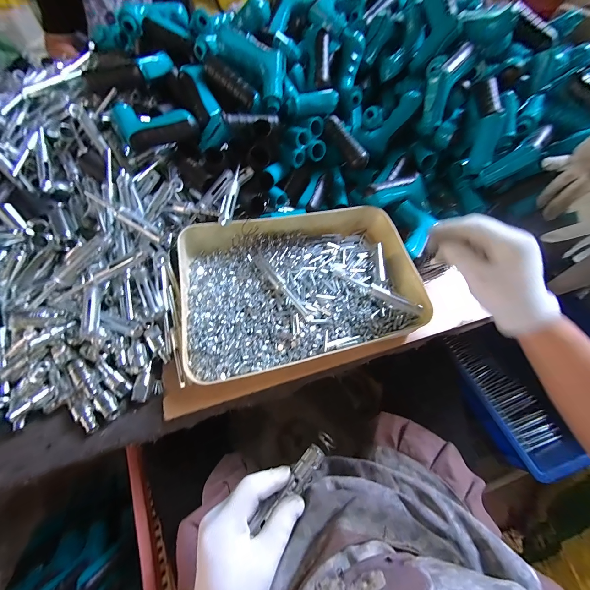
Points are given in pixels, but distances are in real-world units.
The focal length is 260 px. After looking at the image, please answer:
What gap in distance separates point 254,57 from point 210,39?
0.272ft

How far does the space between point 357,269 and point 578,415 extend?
0.289 metres

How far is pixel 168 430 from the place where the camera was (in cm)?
31.8

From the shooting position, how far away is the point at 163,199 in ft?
1.242

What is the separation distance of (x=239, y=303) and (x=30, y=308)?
26.4 centimetres

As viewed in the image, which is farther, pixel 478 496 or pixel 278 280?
pixel 478 496

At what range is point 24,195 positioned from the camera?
405 millimetres

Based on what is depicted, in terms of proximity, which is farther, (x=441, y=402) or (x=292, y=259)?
(x=441, y=402)

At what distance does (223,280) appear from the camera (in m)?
0.375

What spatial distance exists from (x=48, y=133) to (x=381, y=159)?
0.587 meters

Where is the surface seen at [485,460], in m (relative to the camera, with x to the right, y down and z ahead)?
(0.425, 0.370, 0.572)

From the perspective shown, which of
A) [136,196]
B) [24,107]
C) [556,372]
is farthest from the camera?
[24,107]

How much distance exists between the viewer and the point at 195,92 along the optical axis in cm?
42.1

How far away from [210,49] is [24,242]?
1.370 feet

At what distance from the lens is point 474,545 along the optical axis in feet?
1.144

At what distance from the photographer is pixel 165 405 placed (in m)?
0.321

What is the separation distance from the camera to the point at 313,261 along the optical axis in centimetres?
41.2

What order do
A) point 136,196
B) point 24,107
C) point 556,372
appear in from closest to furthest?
1. point 556,372
2. point 136,196
3. point 24,107

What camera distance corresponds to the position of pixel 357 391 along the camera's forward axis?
2.763ft

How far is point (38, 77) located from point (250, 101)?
15.83 inches

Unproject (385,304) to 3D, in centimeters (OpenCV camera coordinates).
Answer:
(13.0, 1.4, 36.9)

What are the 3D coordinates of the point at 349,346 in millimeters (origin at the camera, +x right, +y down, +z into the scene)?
(68, 64, 321)
